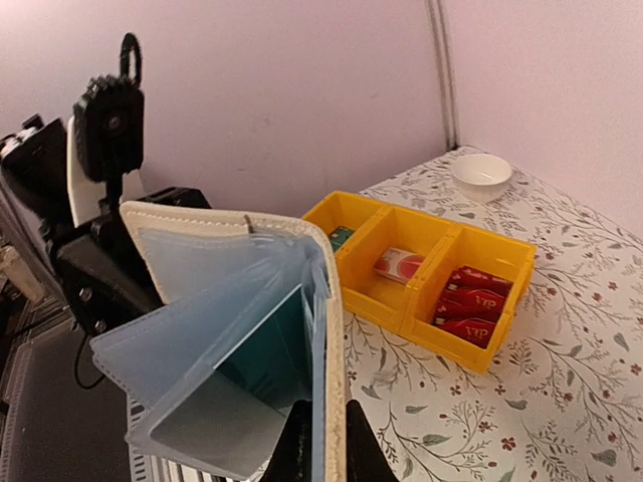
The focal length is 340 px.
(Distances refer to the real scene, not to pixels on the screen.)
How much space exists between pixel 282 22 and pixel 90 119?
0.554m

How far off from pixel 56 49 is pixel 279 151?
49.9 cm

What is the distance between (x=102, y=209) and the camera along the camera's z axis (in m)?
0.178

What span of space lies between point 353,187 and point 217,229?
0.733 meters

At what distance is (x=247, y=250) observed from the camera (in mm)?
94

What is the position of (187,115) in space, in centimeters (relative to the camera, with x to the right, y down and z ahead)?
(-25.6, -23.2, 58.4)

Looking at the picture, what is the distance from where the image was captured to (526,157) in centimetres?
62.7

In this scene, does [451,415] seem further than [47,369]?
No

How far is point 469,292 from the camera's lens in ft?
1.424

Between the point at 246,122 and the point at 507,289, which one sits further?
the point at 246,122

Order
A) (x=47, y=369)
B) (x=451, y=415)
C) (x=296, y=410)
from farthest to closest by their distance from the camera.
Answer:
(x=47, y=369)
(x=451, y=415)
(x=296, y=410)

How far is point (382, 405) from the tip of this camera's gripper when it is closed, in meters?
0.319

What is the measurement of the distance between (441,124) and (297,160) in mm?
392

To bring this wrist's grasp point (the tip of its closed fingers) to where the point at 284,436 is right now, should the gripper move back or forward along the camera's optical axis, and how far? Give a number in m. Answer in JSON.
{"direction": "back", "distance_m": 0.021}

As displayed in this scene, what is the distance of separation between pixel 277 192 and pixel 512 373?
1.886 ft

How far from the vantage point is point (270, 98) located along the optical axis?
0.631 m

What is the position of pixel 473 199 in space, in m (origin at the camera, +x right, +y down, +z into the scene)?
(0.283, -0.075, 0.599)

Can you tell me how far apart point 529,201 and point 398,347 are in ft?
1.296

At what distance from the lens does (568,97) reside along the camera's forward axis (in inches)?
18.20

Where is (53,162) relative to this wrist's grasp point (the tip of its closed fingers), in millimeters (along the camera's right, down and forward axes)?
(-191, -106, 92)

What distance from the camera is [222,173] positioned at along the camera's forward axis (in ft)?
2.197

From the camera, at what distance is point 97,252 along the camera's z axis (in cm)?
14.3

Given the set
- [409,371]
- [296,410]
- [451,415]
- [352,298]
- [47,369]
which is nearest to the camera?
[296,410]

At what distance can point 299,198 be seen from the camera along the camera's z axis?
76.7 centimetres

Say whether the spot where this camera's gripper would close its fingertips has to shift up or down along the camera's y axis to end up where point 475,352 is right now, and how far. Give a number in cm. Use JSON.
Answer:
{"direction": "down", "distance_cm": 7.6}

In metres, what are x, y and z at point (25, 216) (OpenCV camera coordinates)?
(-0.614, -0.047, 0.520)

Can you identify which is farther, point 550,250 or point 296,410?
point 550,250
